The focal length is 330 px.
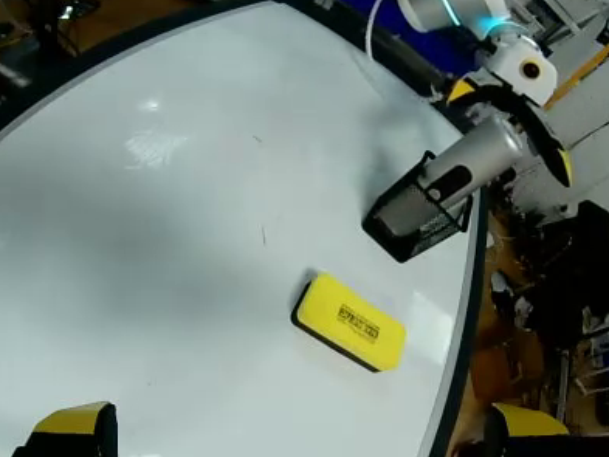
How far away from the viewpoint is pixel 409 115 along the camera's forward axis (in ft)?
1.907

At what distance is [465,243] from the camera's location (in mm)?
463

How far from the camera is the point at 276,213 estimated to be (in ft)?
1.092

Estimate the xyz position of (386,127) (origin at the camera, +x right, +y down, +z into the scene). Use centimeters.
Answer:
(13.5, -16.9, 51.4)

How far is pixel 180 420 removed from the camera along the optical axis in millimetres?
202

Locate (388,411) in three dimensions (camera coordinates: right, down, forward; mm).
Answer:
(84, 178, 279)

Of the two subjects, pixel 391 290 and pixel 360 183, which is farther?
pixel 360 183

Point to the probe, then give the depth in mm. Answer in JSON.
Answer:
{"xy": [478, 164], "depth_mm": 270}

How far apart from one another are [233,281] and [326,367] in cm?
11.5

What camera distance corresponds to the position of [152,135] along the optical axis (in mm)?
312

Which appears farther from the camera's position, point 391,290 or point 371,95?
point 371,95

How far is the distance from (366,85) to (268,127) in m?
0.271

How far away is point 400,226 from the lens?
0.351 m

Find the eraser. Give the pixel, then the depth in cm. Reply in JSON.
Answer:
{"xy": [349, 322], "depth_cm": 28.1}

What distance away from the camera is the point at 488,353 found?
4.821ft

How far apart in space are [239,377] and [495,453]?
21.6cm

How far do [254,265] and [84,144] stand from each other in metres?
0.219

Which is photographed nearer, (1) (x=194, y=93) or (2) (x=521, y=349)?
(1) (x=194, y=93)

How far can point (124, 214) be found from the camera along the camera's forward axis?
26.1cm
